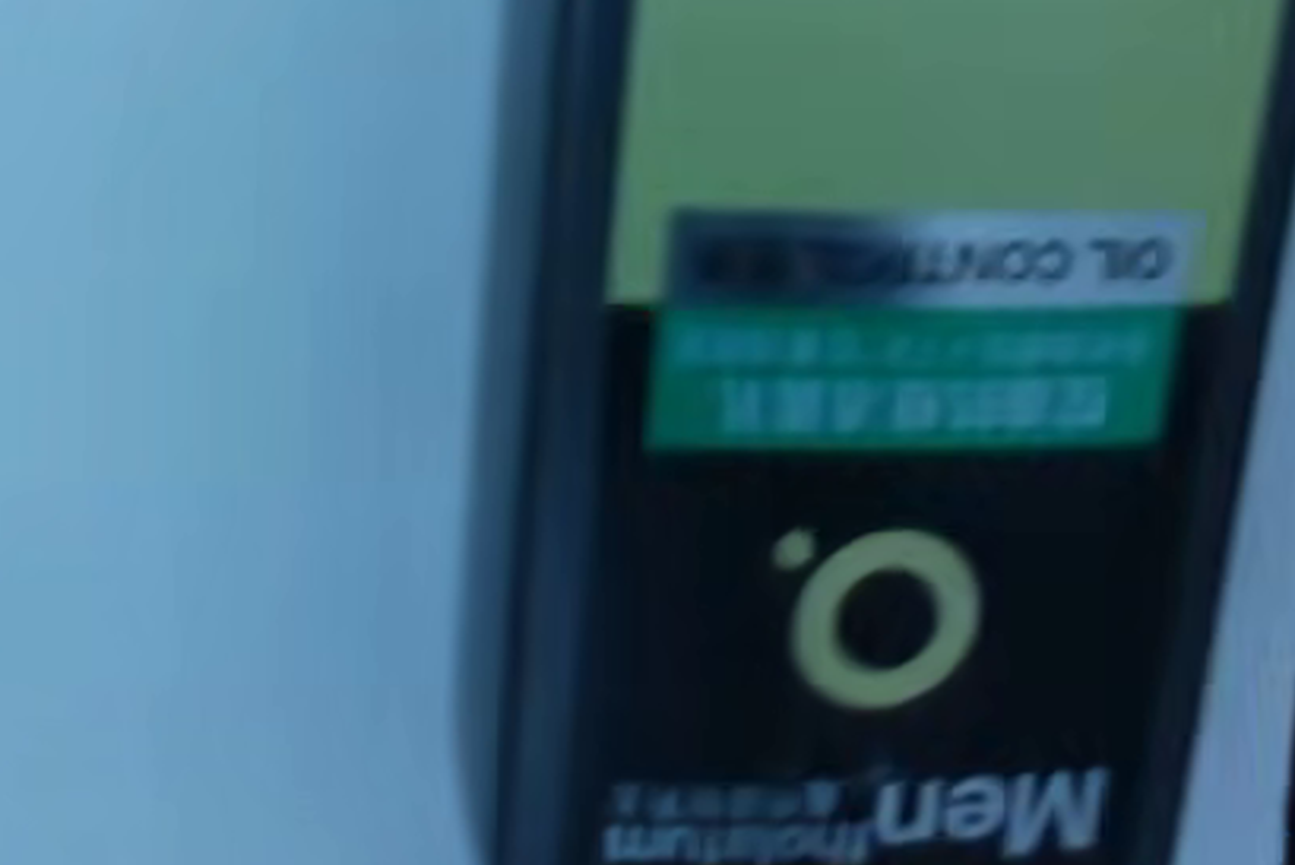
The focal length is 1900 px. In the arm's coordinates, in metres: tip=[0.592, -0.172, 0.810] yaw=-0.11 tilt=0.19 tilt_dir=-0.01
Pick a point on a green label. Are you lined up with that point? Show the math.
Green label: at (745, 378)
Going straight down, the gripper lands at: (382, 229)
Error right in the image: about 0.033 m
Error up in the image: about -0.009 m
Image right, in the arm's axes = (cos(yaw), sin(yaw)) = (cos(-0.11), sin(-0.11)) = (0.994, -0.110)
Image up, in the arm's axes = (-sin(yaw), cos(yaw)) = (0.110, 0.994)
Move = error right * image right + error up * image up = 0.033 * (0.994, -0.110) + (-0.009) * (0.110, 0.994) = (0.032, -0.013) m
Goal = tip + move = (0.592, -0.172) + (0.032, -0.013) = (0.624, -0.185) m
Length of the move = sqrt(0.032^2 + (-0.013)^2) = 0.035 m
Lined up (within 0.02 m)? 0.035 >= 0.02, so no
